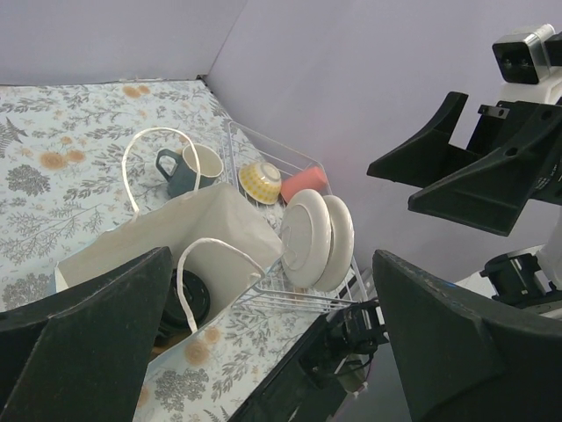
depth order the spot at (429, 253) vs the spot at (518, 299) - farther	the spot at (429, 253)
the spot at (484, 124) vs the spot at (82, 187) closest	the spot at (484, 124)
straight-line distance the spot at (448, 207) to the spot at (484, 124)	119 mm
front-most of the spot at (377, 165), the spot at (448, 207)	the spot at (448, 207)
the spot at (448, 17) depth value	673 mm
